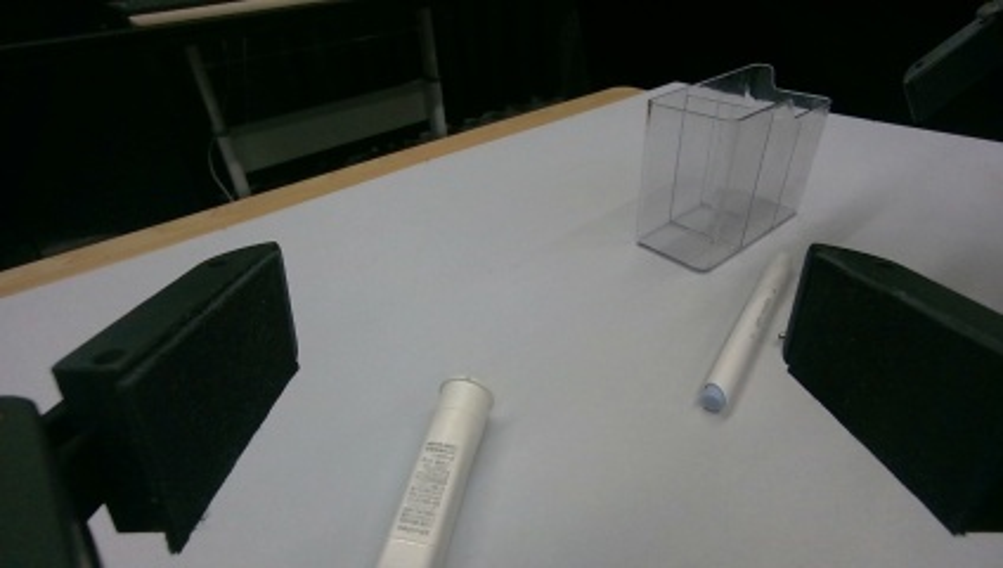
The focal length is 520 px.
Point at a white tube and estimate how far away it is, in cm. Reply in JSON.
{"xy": [415, 547], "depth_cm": 18.3}
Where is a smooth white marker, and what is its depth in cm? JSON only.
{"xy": [725, 375], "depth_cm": 24.9}
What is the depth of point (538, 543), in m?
0.200
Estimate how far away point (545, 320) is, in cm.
31.1
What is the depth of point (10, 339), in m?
0.331
